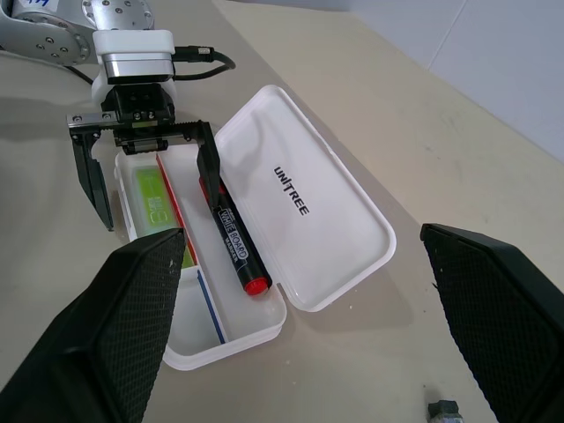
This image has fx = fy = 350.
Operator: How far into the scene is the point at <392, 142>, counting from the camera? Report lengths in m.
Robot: Estimated at 0.449 m.
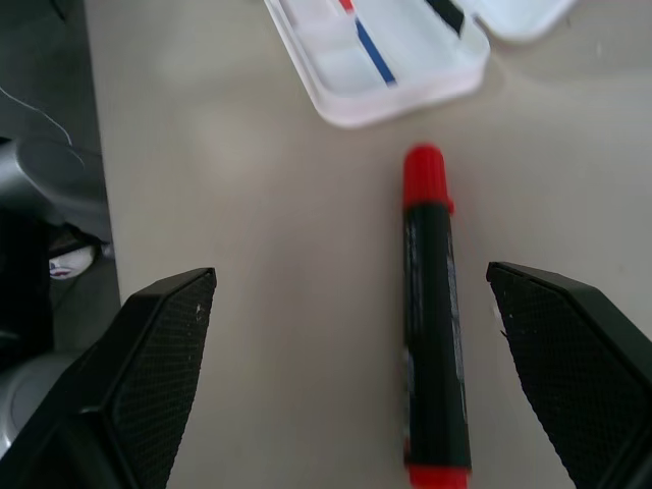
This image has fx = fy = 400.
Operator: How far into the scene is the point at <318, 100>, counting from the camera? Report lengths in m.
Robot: Estimated at 0.189 m.
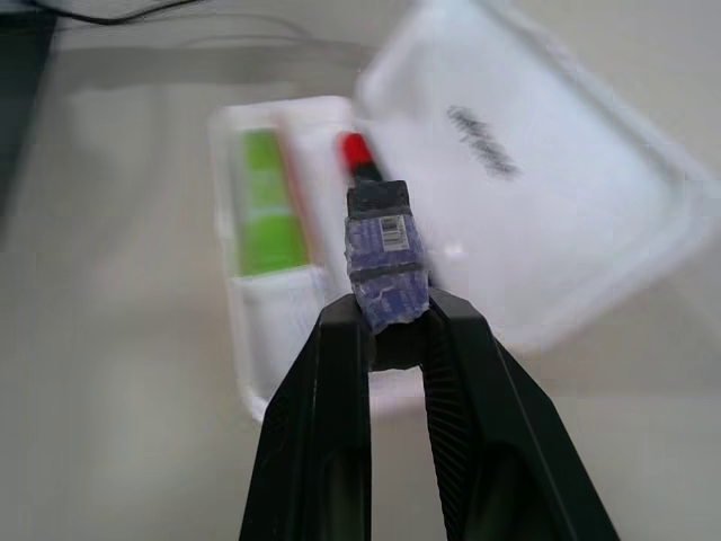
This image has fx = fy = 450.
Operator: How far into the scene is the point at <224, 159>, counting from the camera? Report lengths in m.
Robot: Estimated at 0.260 m.
